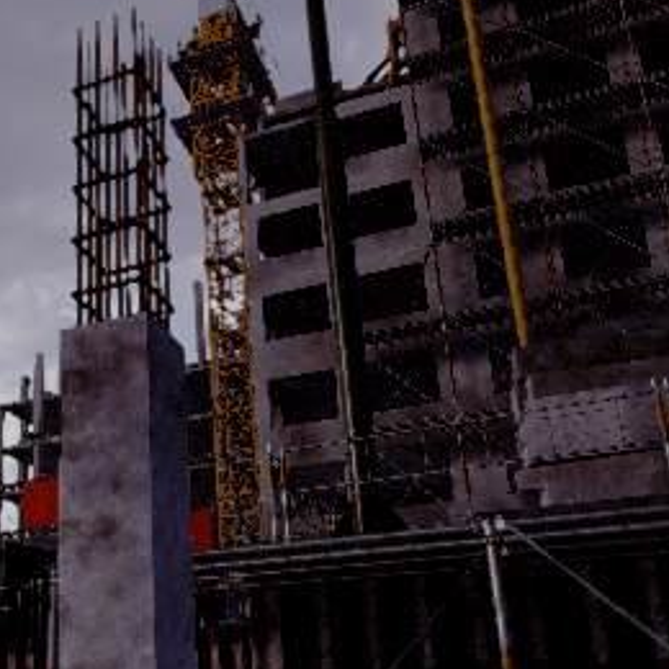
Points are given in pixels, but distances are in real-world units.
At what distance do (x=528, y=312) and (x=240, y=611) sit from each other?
1572cm

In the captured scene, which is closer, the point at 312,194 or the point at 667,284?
the point at 667,284

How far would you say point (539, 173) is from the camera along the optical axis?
121ft

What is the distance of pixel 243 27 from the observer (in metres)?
59.8

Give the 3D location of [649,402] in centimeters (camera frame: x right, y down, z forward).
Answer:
(398, 100, 1193)

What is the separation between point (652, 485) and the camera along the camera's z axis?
38.0 ft

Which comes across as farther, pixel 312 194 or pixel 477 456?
pixel 312 194

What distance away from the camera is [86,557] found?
444 cm

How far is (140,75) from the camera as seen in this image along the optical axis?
585 cm

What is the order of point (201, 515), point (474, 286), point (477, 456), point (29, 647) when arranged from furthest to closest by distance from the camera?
point (201, 515) → point (474, 286) → point (477, 456) → point (29, 647)

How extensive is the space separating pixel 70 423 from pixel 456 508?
28.7 metres

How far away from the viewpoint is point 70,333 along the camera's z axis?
5051mm

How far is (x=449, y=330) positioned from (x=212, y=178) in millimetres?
27200

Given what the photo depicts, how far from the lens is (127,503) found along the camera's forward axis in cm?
452

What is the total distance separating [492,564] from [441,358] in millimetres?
28107

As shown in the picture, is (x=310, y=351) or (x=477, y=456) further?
(x=310, y=351)

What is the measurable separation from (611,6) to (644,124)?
5025mm

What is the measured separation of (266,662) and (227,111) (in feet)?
166

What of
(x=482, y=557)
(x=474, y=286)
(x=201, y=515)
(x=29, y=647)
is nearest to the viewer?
(x=482, y=557)

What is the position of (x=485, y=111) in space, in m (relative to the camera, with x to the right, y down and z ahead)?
(5.38, -8.37, 35.73)

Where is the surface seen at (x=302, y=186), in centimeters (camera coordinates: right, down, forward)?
(-207, -752, 4539)

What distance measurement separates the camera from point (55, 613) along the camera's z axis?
23.8 ft

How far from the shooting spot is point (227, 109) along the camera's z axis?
5505 cm
